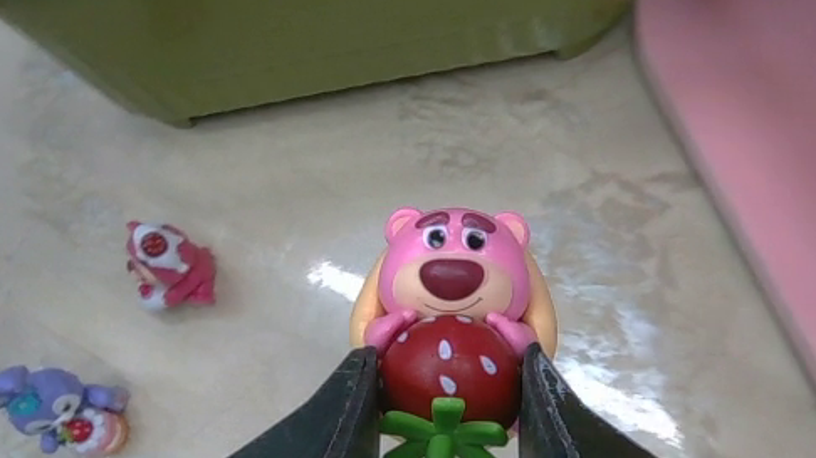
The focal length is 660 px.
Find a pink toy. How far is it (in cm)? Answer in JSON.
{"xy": [172, 269], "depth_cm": 34.9}
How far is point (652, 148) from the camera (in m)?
0.377
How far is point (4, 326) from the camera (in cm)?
40.5
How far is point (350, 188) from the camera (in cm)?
39.7
